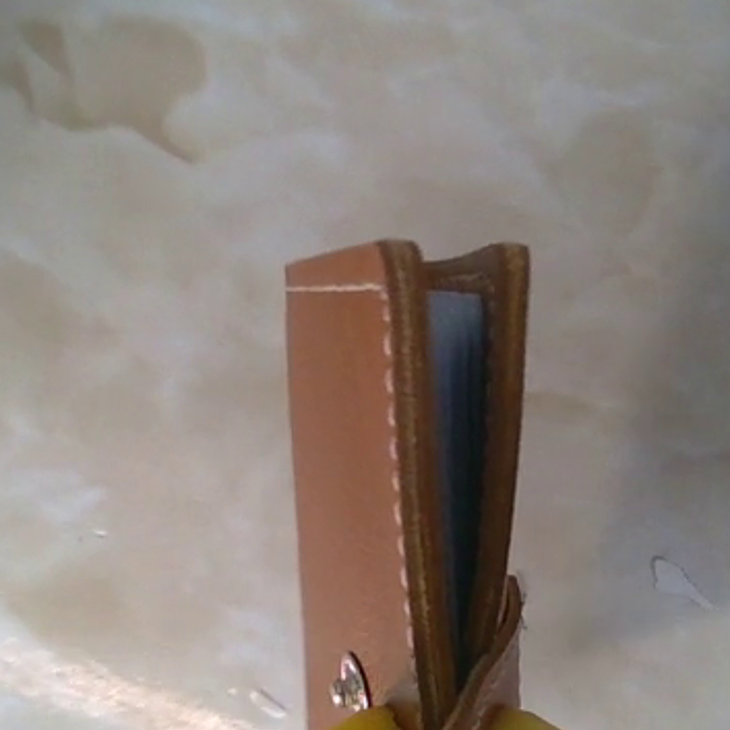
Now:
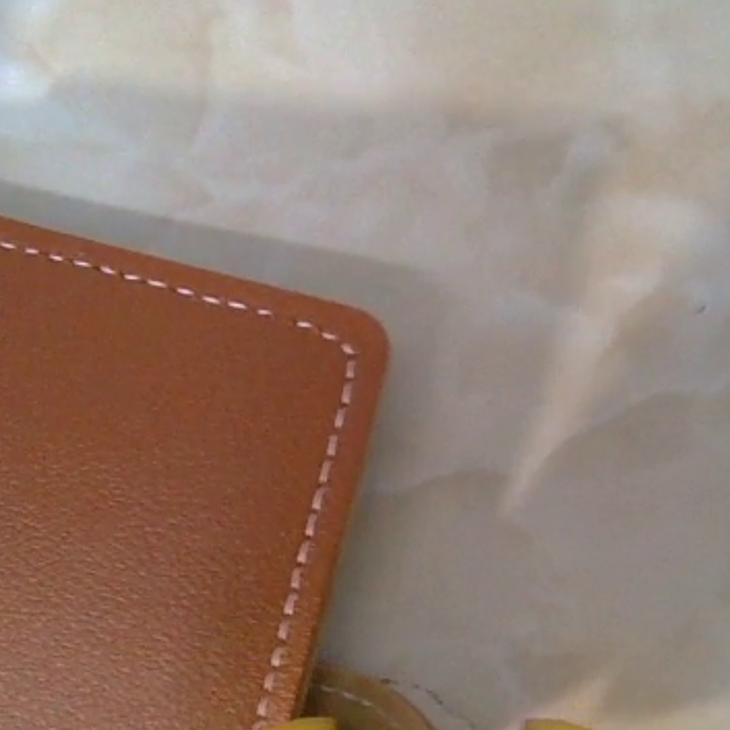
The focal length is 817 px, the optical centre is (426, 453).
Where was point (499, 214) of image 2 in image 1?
out of view
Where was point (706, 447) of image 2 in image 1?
out of view
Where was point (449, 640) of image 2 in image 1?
[700, 543]
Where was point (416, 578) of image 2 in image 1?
[691, 505]
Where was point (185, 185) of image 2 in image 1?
[617, 260]
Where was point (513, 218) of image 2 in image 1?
out of view
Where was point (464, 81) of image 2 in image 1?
out of view
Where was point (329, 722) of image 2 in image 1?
on the gripper
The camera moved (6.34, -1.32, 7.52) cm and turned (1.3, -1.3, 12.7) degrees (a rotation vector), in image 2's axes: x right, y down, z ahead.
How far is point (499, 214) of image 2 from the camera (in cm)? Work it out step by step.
In image 1: out of view, so can't triangulate
Depth by eye ~ 9.6 cm
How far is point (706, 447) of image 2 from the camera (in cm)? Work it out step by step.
In image 1: out of view, so can't triangulate
Depth by eye ~ 9.7 cm
